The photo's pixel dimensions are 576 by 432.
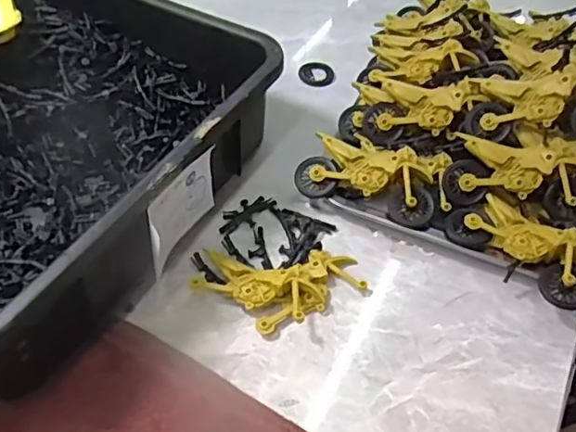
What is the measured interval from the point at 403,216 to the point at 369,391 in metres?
0.150

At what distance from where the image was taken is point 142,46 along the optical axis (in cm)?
58.8

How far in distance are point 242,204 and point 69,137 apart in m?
0.167

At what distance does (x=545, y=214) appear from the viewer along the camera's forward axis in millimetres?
484

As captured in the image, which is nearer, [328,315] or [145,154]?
[328,315]

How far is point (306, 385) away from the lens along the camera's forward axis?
411mm

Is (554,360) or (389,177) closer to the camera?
(554,360)

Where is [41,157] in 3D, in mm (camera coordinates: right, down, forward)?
(-217, -52, 519)

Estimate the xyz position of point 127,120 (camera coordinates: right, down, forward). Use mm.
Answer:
(-149, -89, 546)

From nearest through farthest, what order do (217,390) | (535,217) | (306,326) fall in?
(217,390) → (306,326) → (535,217)

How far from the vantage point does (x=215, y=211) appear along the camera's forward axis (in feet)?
1.669

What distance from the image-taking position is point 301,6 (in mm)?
738

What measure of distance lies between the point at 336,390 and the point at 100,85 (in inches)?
13.83

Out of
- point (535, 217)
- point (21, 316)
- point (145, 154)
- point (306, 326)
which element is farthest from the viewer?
point (145, 154)

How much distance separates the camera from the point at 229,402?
1.293 feet

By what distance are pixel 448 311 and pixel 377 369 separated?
79 millimetres

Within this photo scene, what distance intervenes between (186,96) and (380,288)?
263 mm

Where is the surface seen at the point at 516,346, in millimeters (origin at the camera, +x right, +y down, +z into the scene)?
(172, 98, 436)

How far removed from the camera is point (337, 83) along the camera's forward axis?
646mm

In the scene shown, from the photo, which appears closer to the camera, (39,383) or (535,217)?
(39,383)

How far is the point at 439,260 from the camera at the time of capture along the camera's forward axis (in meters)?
0.484

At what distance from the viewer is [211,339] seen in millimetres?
431

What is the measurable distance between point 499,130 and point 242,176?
0.232 m
